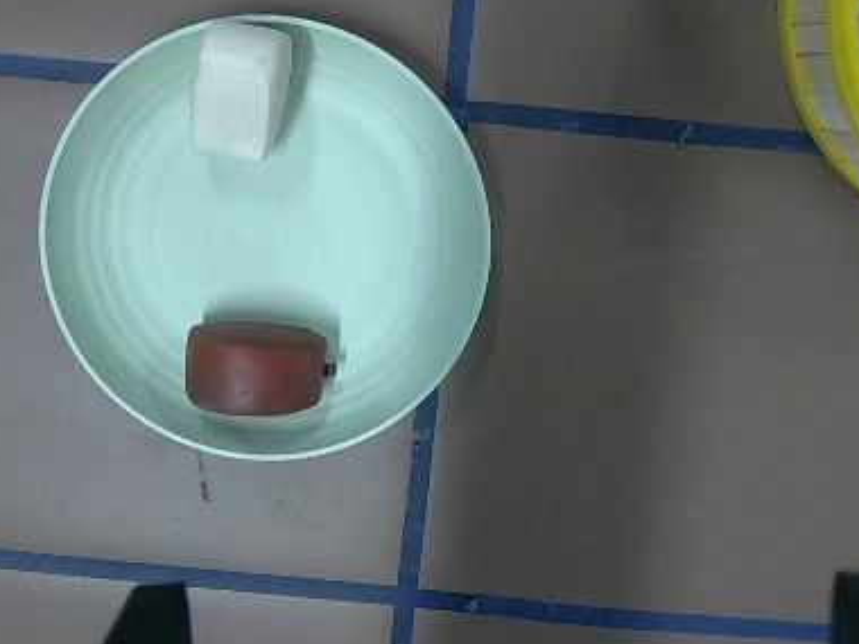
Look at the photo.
width of the white bun at column 247, row 93 in scene:
1.5 inches
the white bun at column 247, row 93 max extent:
2.3 inches
the plate at column 360, row 215 distance from the brown bun at column 261, row 369:
3.3 inches
